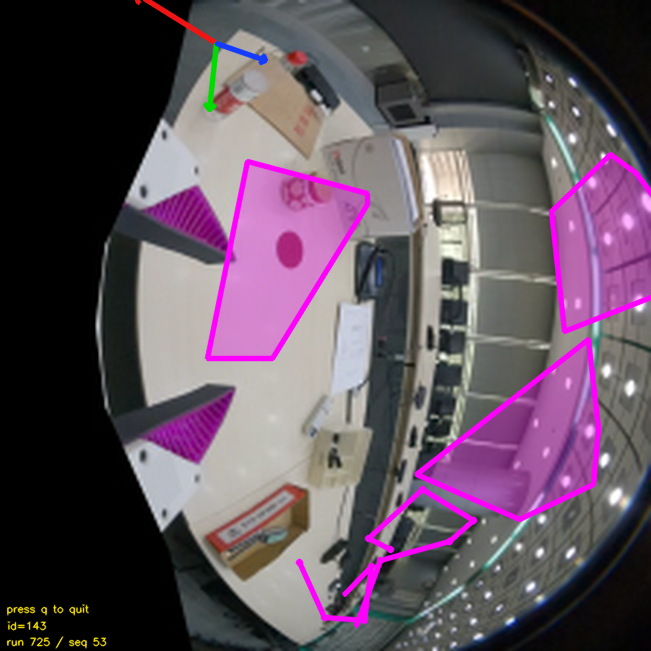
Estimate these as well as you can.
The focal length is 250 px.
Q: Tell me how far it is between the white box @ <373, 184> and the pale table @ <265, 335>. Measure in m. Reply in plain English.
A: They're about 0.504 m apart.
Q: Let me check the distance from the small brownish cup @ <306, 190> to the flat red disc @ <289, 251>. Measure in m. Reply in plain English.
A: Approximately 0.153 m.
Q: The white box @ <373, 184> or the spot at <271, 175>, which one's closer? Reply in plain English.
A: The nearer one is the spot at <271, 175>.
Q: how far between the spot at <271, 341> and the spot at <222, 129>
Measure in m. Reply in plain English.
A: Around 0.490 m, point to point.
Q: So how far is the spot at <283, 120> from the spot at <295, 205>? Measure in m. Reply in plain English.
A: My estimate is 0.257 m.
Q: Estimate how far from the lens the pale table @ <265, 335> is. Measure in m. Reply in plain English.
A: Its depth is about 0.551 m.
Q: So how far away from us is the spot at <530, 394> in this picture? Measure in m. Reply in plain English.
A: 4.134 m.
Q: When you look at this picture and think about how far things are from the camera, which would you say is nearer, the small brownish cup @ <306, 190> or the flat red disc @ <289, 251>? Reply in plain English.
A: I'd say the small brownish cup.
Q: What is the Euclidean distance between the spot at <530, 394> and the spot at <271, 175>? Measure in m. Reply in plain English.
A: ~6.219 m
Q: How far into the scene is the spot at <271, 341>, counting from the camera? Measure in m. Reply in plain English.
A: 0.569 m.
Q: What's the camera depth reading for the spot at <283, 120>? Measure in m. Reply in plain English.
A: I'd estimate 0.482 m.
